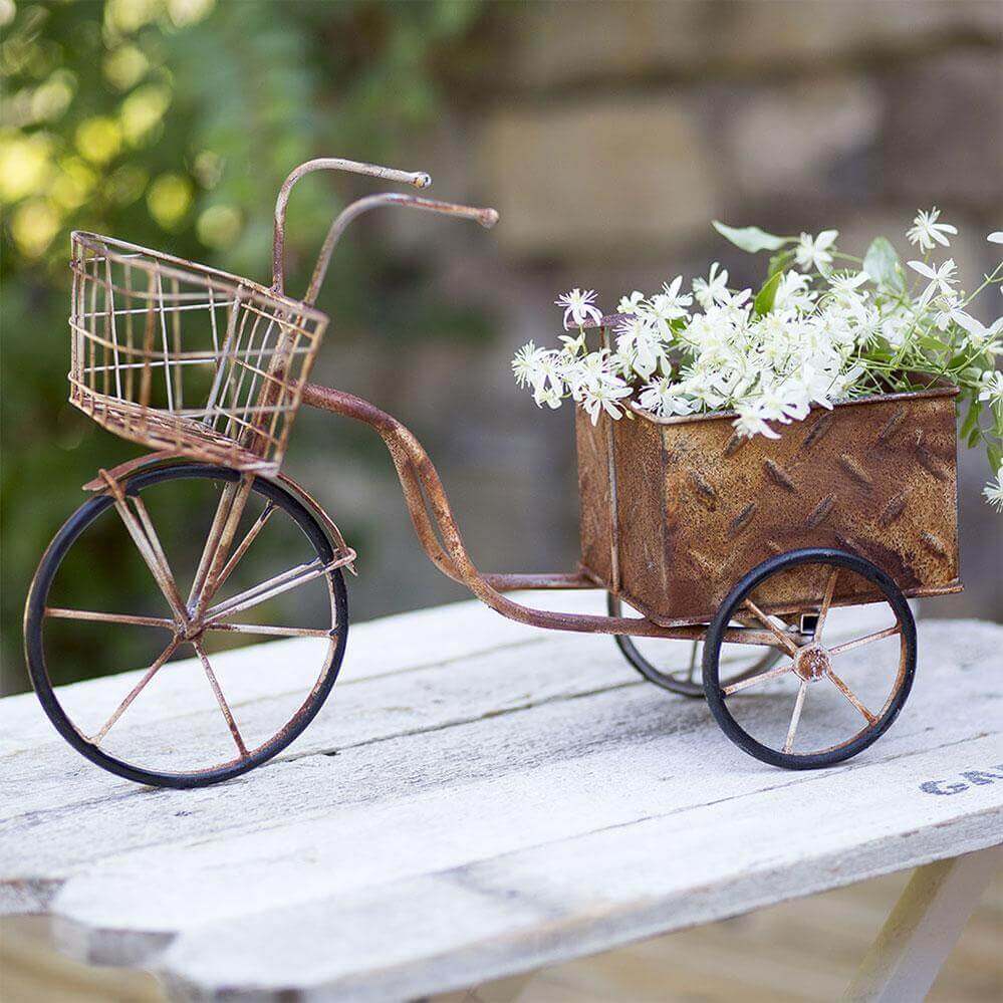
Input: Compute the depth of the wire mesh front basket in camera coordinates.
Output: Approximately 3.9 ft
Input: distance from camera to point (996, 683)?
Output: Approximately 4.6 ft
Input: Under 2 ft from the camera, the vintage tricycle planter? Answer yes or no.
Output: No
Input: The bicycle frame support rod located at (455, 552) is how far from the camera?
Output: Approximately 4.2 ft
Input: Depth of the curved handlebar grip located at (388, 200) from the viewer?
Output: Approximately 3.9 ft
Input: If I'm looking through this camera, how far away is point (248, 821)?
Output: Approximately 3.9 ft
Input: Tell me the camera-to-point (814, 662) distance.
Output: Approximately 4.2 ft
